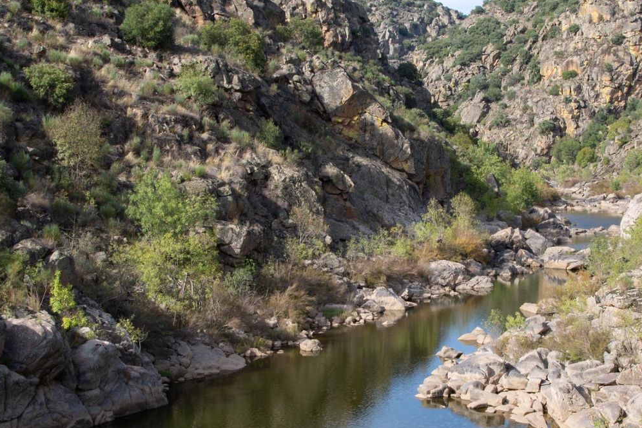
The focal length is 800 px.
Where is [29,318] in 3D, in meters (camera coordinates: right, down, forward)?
(-8.90, 3.22, 25.65)

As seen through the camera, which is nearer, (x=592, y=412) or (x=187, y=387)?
(x=592, y=412)

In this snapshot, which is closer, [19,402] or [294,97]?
[19,402]

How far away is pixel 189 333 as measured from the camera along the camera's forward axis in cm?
3339

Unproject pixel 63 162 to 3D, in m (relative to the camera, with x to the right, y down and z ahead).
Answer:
(-11.86, -2.40, 38.67)

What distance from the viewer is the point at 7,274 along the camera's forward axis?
1122 inches

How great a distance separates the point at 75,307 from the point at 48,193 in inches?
366

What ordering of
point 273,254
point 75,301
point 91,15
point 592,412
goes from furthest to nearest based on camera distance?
point 91,15
point 273,254
point 75,301
point 592,412

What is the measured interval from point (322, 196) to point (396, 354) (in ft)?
53.5

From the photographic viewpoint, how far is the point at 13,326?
983 inches

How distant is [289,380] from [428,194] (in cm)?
3386

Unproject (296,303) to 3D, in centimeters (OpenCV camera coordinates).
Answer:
(-109, 430, 3836)

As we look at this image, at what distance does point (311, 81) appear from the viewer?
2305 inches

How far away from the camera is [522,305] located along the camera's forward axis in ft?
133

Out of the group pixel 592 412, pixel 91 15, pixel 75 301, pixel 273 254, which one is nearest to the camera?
pixel 592 412

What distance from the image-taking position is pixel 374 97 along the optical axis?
62160mm

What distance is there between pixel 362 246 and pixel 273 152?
7626mm

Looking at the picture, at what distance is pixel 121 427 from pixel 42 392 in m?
2.70

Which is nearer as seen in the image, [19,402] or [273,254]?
[19,402]

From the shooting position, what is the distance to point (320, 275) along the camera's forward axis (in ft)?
137

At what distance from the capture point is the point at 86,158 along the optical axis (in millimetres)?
39243

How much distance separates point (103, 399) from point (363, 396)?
357 inches

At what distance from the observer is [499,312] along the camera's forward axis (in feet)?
134
